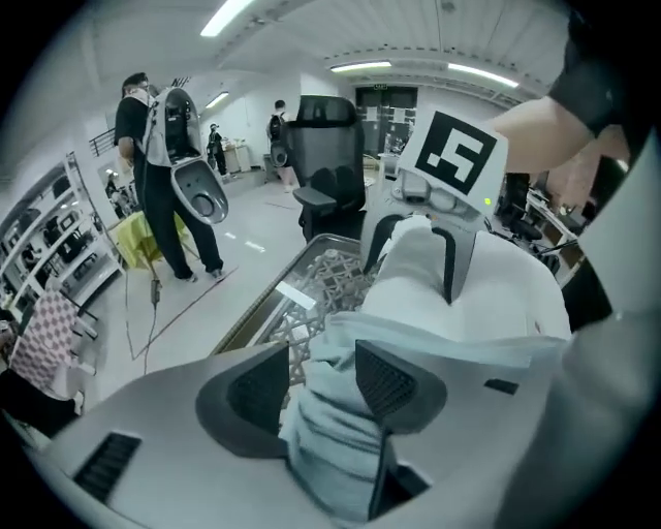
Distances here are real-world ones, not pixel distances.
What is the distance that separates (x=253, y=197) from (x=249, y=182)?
970 mm

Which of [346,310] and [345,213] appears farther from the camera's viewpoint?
[345,213]

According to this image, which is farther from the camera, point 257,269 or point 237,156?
point 237,156

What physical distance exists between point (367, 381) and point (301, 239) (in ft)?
5.30

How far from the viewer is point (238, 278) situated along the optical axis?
48.42 inches

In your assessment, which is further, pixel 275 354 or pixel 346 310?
pixel 346 310

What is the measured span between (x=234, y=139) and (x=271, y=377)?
549.0cm

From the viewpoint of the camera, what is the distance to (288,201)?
2394 mm

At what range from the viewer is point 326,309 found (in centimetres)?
29.0

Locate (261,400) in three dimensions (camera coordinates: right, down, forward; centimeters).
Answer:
(-3.3, 6.9, 6.1)

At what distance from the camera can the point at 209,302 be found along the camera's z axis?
1.04m

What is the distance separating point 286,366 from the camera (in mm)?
85

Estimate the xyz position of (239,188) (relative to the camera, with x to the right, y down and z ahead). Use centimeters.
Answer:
(-200.2, -175.9, 307.8)

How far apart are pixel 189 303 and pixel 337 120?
65.54 inches

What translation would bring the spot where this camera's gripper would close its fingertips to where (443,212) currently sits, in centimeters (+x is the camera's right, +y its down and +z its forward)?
(10.7, -10.5, 1.7)

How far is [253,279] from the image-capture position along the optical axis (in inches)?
48.16

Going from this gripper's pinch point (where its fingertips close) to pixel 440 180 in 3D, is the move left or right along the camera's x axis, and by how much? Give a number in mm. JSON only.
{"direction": "right", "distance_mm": 88}

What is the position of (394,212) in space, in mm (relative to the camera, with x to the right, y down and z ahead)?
(75, -59, 161)

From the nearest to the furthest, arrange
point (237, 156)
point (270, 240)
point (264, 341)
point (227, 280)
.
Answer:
point (264, 341), point (227, 280), point (270, 240), point (237, 156)

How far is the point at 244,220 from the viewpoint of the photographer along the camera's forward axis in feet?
6.54

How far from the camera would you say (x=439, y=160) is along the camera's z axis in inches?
3.77

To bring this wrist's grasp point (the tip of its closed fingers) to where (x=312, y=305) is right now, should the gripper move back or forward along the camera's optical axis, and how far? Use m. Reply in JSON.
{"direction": "forward", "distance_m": 0.187}

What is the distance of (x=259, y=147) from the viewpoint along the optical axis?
330.2 cm

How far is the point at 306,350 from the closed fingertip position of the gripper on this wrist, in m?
0.16

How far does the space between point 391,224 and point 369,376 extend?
168 millimetres

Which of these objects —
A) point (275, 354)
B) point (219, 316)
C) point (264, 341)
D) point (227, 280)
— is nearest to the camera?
point (275, 354)

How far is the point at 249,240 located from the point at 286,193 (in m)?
1.50
